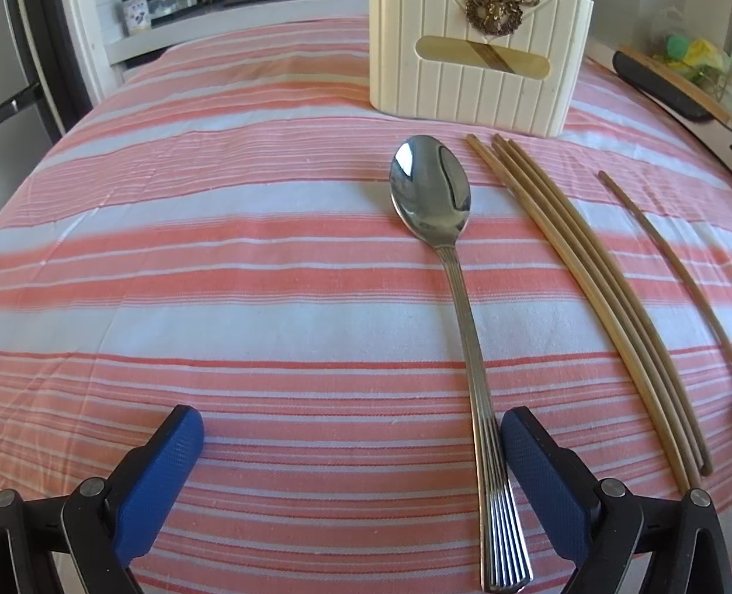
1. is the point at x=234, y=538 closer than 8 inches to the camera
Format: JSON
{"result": true}
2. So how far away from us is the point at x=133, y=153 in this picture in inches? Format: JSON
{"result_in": 8.7}
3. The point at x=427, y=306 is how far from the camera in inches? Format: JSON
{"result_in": 5.4}
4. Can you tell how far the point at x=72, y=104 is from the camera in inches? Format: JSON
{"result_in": 19.3}
